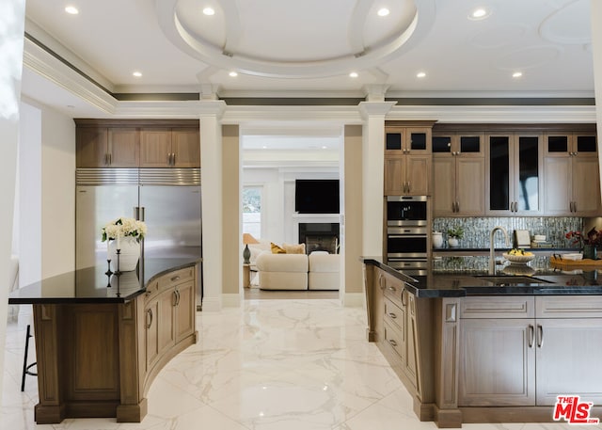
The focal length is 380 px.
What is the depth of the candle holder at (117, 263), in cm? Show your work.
Endpoints: (116, 248), (118, 275)
Physical size: about 21.1 cm
Size in the image = sqrt((118 - 116)^2 + (275 - 248)^2) = 27 px
Distance from the camera = focal length * physical size / size in the image = 380 * 21.1 / 27 = 297.0 cm
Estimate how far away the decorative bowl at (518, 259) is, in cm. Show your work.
Endpoints: (503, 256), (534, 256)
Physical size: about 25.9 cm
Size in the image = 534 - 503 = 31 px
Distance from the camera = focal length * physical size / size in the image = 380 * 25.9 / 31 = 317.5 cm
